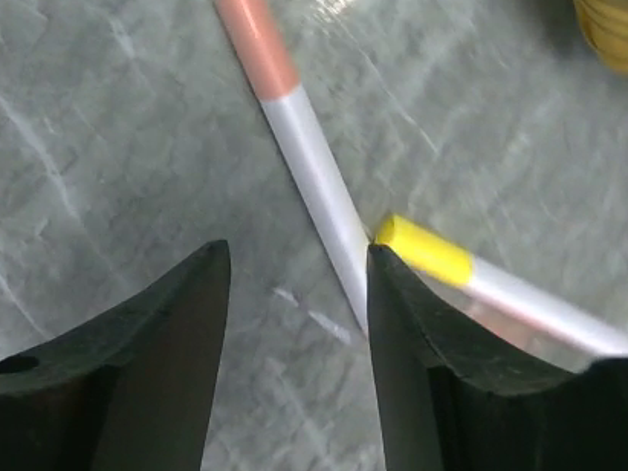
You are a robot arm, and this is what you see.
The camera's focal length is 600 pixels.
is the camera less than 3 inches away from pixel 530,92 No
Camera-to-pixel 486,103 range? 7.1 inches
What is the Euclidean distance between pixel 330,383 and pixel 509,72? 4.7 inches
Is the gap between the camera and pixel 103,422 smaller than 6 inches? Yes
